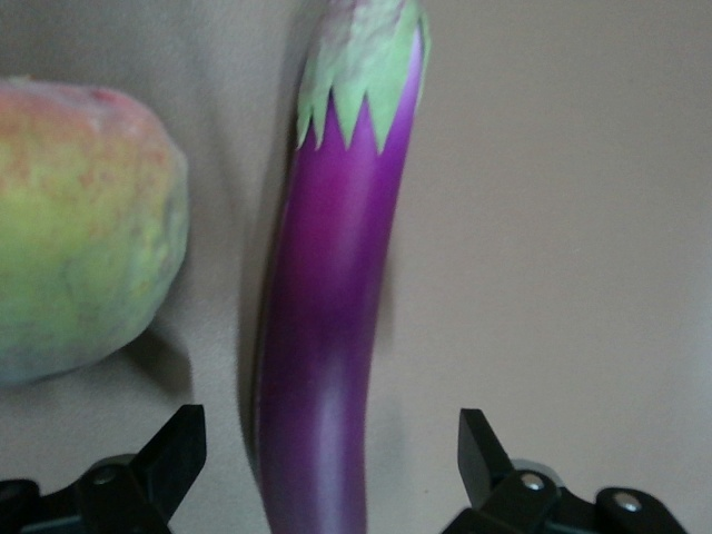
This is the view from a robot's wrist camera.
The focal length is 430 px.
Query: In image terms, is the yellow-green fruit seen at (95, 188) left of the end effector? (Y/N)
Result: Y.
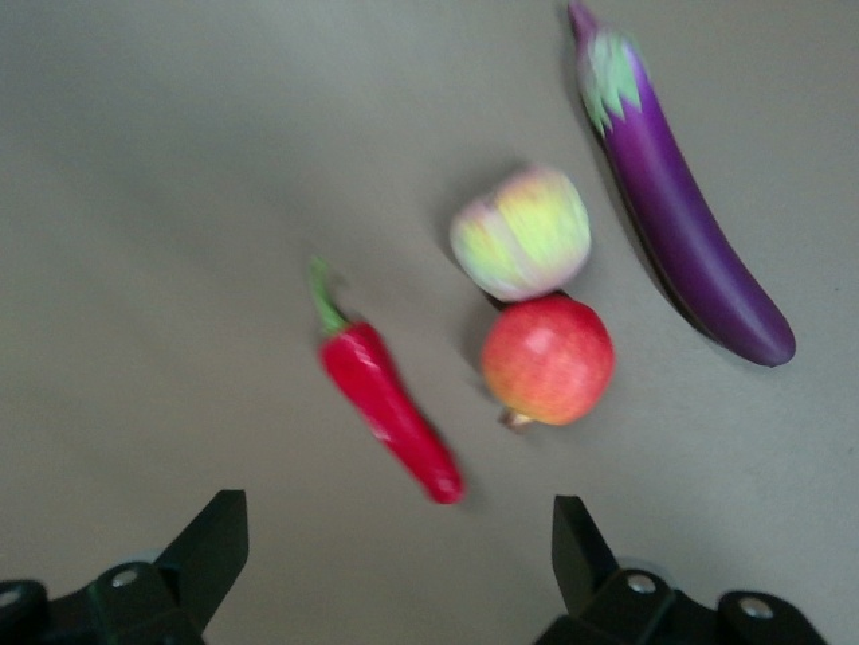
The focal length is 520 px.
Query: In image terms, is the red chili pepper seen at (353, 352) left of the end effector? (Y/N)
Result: Y.
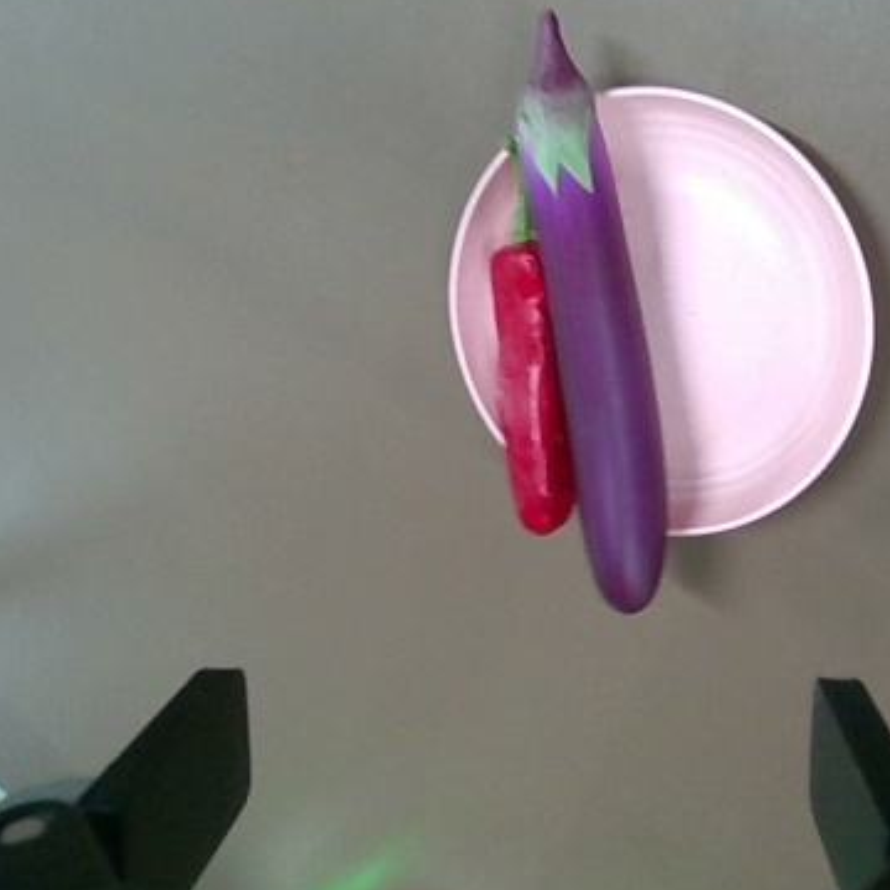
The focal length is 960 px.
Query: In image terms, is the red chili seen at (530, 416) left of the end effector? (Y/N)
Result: Y.
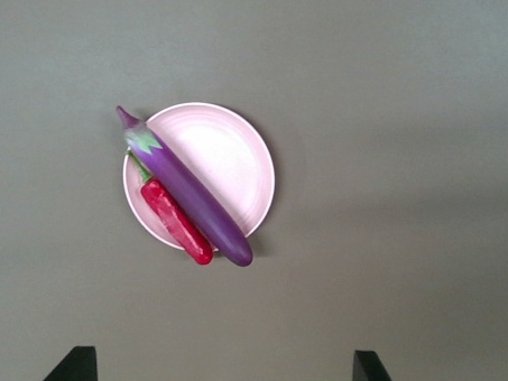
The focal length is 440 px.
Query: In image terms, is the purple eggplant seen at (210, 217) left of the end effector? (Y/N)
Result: Y.
